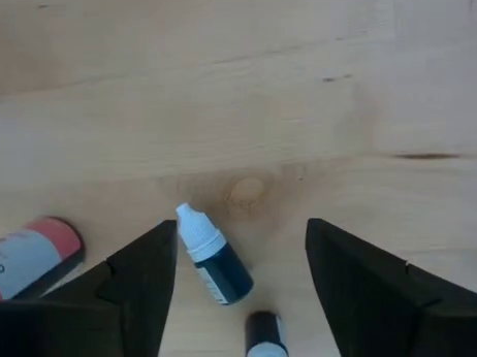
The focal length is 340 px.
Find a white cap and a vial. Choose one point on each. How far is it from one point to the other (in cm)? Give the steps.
White cap: at (203, 238), depth ≈ 14.6 cm
Vial: at (217, 263), depth ≈ 14.5 cm
Offset across the image ≈ 1.2 cm
Depth offset = 14.6 - 14.5 = 0.1 cm
Distance = √(offset across the image² + depth offset²) = √(1.2² + 0.1²) = 1.2 cm
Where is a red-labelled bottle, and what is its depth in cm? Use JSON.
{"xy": [13, 269], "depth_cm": 12.7}
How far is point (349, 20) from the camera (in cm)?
13.7
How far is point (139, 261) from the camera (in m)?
0.07
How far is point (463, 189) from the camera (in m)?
0.15
